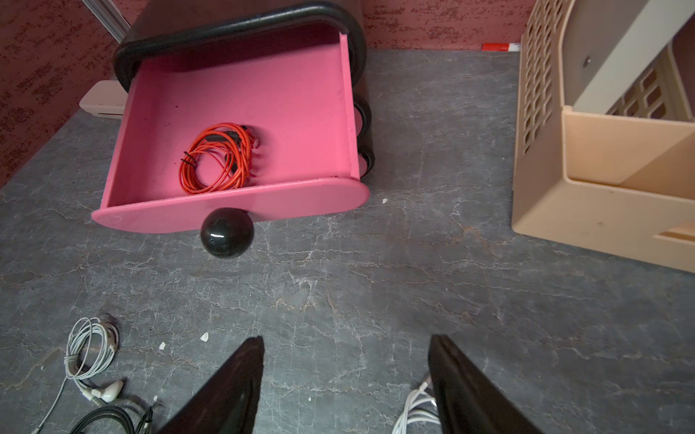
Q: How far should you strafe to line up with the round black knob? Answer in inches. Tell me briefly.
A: 2.7 inches left, roughly.
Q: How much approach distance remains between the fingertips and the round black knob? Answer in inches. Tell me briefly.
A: Estimated 2.4 inches.
